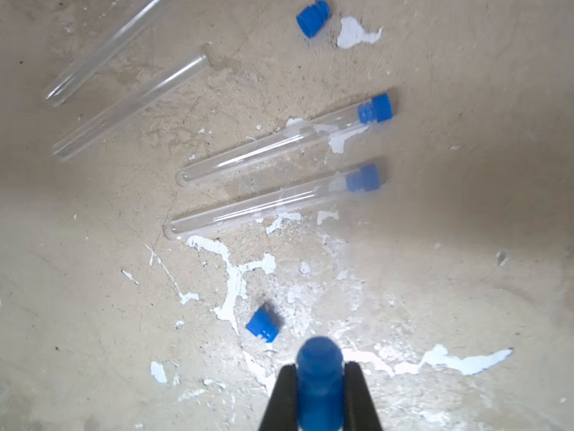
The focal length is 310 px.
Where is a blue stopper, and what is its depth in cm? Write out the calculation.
Location: (314, 14)
Edge pixels: (301, 29), (327, 3)
Size in the image = √((327 - 301)² + (29 - 3)²) = 37 px
Real size ≈ 2.4 cm
Depth = focal length × real size / size in the image = 310 × 2.4 / 37 = 20.1 cm
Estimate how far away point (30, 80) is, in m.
0.27
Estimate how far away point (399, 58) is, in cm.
20.7
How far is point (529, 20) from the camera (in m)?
0.19
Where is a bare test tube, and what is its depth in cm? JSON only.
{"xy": [87, 64], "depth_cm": 25.6}
